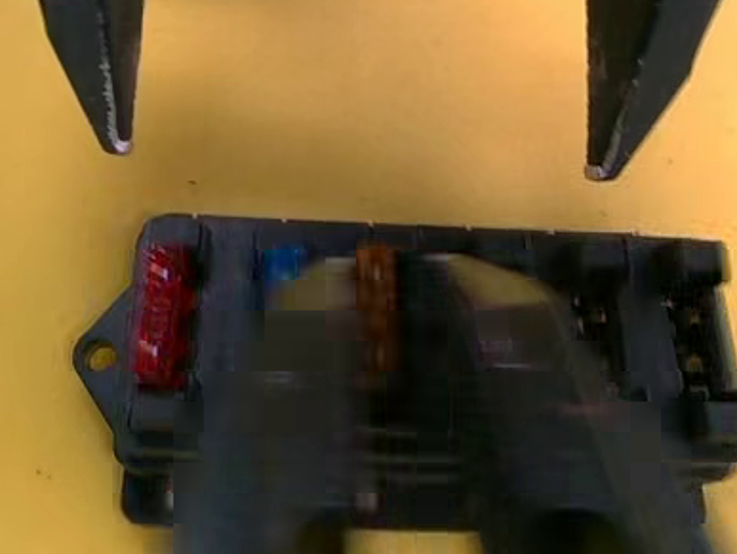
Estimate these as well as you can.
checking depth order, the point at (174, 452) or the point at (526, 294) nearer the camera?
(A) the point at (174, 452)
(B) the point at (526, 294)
B
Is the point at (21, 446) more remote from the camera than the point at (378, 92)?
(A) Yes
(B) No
B
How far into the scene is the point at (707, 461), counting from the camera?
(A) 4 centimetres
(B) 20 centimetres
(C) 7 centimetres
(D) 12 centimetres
D
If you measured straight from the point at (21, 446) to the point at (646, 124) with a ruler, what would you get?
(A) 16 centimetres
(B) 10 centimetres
B
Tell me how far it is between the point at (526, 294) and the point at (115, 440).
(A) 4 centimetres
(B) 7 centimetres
B
